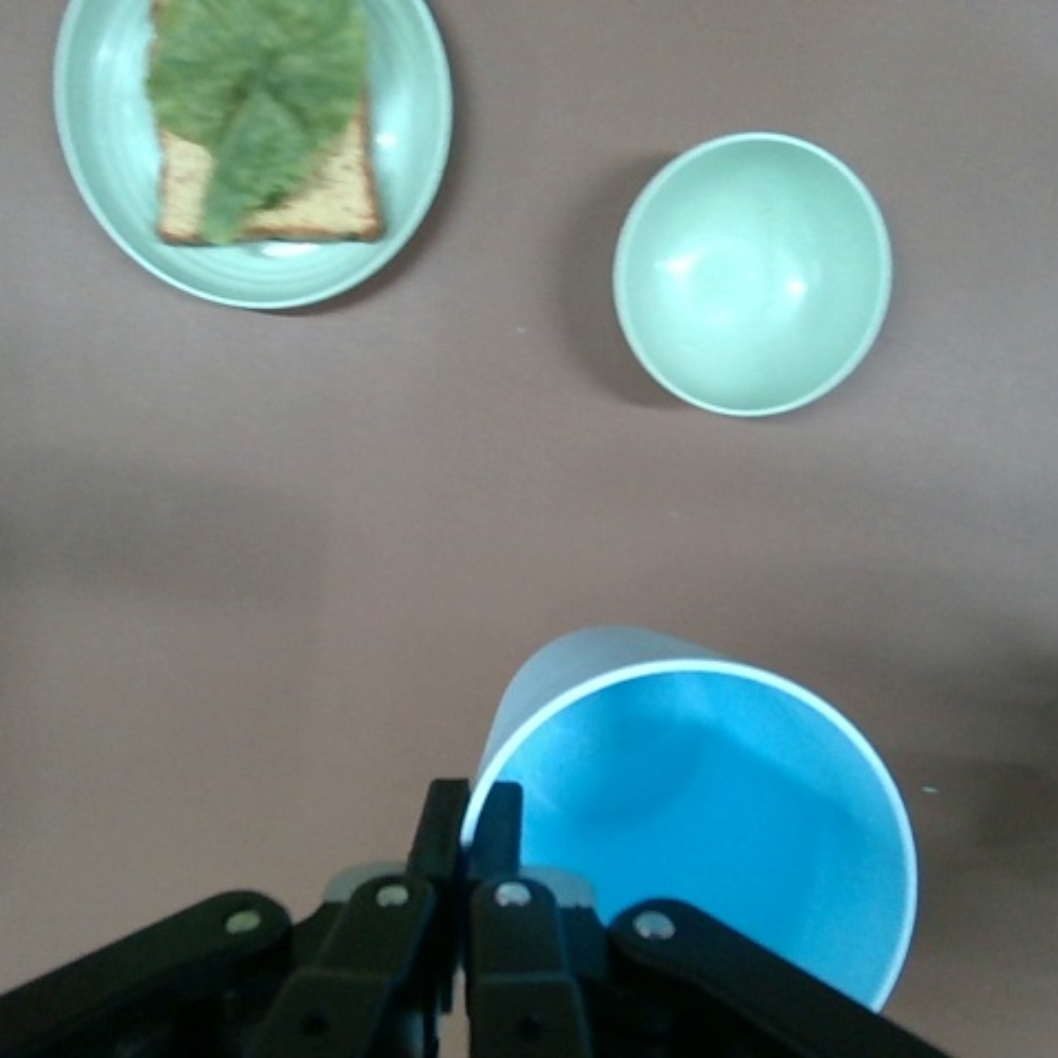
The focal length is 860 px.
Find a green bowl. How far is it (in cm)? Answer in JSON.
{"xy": [752, 265], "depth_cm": 45.6}
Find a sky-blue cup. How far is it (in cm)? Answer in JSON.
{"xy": [684, 772], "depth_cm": 22.1}
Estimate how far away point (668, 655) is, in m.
0.147
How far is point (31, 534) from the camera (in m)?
0.494
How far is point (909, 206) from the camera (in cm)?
46.3
